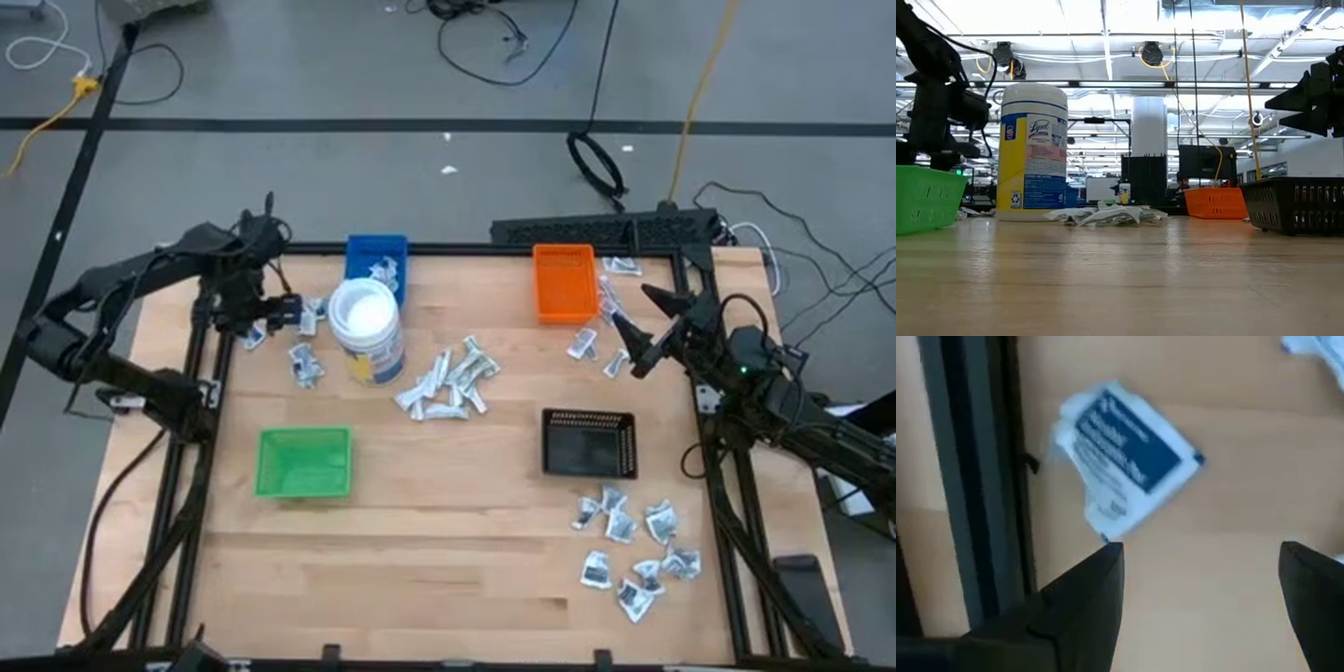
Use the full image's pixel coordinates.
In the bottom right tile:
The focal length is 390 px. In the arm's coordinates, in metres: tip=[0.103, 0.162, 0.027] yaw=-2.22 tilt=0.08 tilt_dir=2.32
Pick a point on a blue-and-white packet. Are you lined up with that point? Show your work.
Blue-and-white packet: pixel (1126, 457)
Spot straight below the gripper: (1194, 499)
Error right in the picture ~ -0.024 m
Error up in the picture ~ 0.017 m
Picture right, in the arm's axes = (cos(yaw), sin(yaw)) = (cos(-2.22), sin(-2.22)) = (-0.605, -0.797)
Picture up, in the arm's axes = (-sin(yaw), cos(yaw)) = (0.797, -0.605)
Move = error right * picture right + error up * picture up = -0.024 * (-0.605, -0.797) + 0.017 * (0.797, -0.605) = (0.028, 0.009) m
Target = tip + move = (0.103, 0.162) + (0.028, 0.009) = (0.131, 0.171) m
Distance to move = sqrt(0.028**2 + 0.009**2) = 0.029 m
Lined up (within 0.02 m)? 0.029 >= 0.02, so no
